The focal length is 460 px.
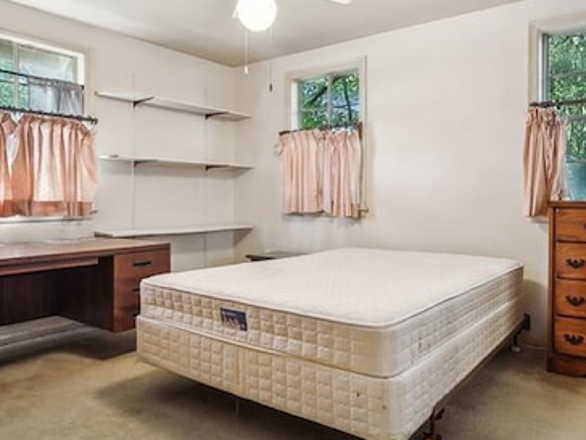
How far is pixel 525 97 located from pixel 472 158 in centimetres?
59

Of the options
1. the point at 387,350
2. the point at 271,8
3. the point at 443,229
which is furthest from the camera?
the point at 443,229

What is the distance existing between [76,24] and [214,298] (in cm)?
294

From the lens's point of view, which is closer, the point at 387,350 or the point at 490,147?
the point at 387,350

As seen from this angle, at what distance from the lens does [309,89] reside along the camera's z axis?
4.86 meters

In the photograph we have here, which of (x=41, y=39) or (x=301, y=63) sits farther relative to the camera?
(x=301, y=63)

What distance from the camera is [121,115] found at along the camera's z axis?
4194 mm

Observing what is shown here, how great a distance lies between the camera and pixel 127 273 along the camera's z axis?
324 centimetres

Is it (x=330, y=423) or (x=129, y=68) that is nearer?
(x=330, y=423)

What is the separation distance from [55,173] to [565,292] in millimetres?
3717

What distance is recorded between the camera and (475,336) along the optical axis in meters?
2.29

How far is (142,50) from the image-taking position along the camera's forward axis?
4.35 meters

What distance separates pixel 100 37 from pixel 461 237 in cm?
351

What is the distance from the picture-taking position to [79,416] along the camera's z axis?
2.34 m

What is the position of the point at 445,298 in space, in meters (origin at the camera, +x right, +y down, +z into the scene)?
(0.69, 0.35, 2.04)

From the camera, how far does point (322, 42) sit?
14.6 feet

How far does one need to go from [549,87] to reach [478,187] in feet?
2.98

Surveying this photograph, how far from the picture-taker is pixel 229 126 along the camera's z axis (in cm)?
525

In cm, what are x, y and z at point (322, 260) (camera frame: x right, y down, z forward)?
(22, 29, 331)

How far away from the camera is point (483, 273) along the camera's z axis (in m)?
2.66

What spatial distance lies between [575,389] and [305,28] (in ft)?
11.2

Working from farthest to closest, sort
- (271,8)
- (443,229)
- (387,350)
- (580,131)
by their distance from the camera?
(443,229)
(580,131)
(271,8)
(387,350)

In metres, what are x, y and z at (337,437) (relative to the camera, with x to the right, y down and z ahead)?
(0.20, 0.97, 2.07)
